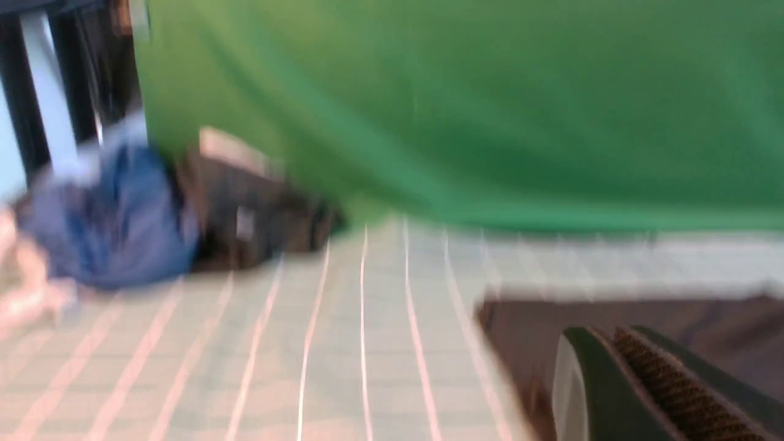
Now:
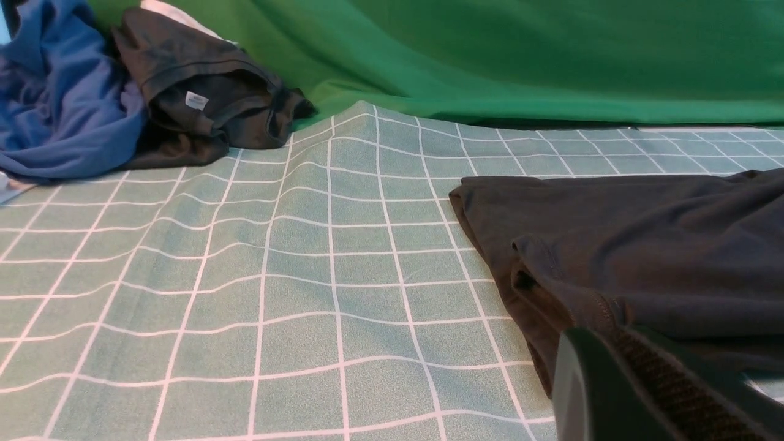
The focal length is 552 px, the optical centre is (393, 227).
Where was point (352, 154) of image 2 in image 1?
[383, 270]
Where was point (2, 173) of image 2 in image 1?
[74, 279]
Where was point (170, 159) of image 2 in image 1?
[218, 266]
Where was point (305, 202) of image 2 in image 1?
[341, 313]
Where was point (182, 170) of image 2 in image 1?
[230, 275]
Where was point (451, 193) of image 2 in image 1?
[476, 308]
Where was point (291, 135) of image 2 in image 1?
[328, 240]
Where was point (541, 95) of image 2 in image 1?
[559, 207]
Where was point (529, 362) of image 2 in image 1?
out of view
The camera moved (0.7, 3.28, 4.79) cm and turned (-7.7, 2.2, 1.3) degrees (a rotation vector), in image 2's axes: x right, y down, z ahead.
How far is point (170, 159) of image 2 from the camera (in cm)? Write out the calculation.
Same point in image 1: (218, 266)
Lens distortion: small
Corrected for the turn = (218, 266) rotated by (7.7, -2.2, -1.3) degrees = (195, 196)
Parallax in y = 196 − 159 = 37 px
Pixels from centre = 196 − 227 = -31 px
Depth = (focal length × move down − pixels from centre × move ahead) / parallax = (552 × 3.28 − (-31) × 4.79) / 37 = (1810.56 − (-148.49)) / 37 = 1959.05 / 37 = 52.9 cm
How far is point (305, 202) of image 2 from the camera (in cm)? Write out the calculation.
Same point in image 1: (341, 313)
Lens distortion: small
Corrected for the turn = (341, 313) rotated by (7.7, -2.2, -1.3) degrees = (321, 240)
Parallax in y = 240 − 202 = 38 px
Pixels from centre = 240 − 227 = 13 px
Depth = (focal length × move down − pixels from centre × move ahead) / parallax = (552 × 3.28 − 13 × 4.79) / 38 = (1810.56 − 62.27) / 38 = 1748.29 / 38 = 46.0 cm
